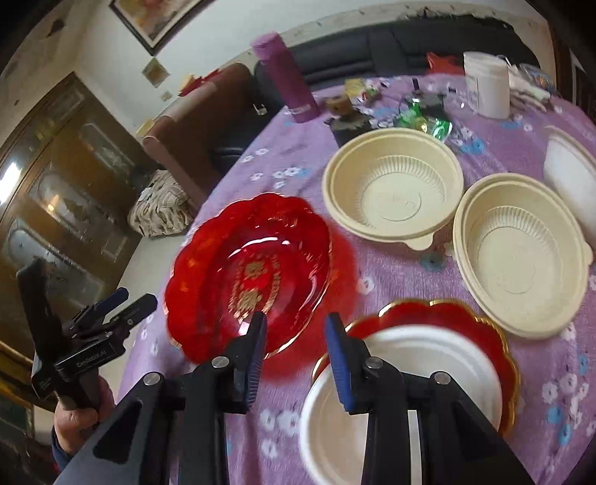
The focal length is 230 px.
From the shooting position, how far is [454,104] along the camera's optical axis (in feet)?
0.989

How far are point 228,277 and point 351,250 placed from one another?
0.156 metres

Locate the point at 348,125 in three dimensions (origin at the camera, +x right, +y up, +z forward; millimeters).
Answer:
(69, 163, 286)

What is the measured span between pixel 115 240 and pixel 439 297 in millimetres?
3333

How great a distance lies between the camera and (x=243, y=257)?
29.4cm

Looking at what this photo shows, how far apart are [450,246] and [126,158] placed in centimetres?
352.1

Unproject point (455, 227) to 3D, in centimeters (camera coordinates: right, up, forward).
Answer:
(12.4, 1.4, 15.1)

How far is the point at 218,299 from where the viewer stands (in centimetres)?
27.1

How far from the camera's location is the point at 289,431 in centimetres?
15.4

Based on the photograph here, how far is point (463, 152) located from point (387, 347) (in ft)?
0.886

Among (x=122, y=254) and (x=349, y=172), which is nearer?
(x=349, y=172)

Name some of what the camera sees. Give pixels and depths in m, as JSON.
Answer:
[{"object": "large red scalloped plate", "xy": [249, 269], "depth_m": 0.280}, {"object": "plain white bowl", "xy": [338, 437], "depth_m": 0.123}, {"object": "smaller red gold-rimmed plate", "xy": [448, 314], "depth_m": 0.144}]

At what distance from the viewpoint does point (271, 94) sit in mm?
1331

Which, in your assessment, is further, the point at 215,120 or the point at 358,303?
the point at 215,120

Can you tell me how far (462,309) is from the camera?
136 mm

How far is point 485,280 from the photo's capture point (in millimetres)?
157

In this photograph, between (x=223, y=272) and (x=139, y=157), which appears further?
(x=139, y=157)

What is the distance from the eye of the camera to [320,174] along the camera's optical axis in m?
0.325
